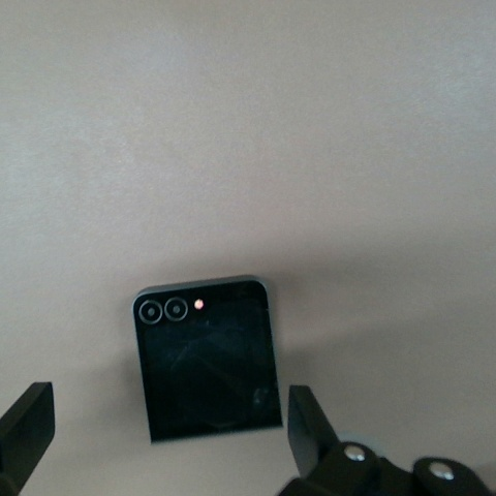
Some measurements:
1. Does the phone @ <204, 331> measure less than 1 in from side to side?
nope
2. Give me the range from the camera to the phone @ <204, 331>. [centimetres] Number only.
21.3
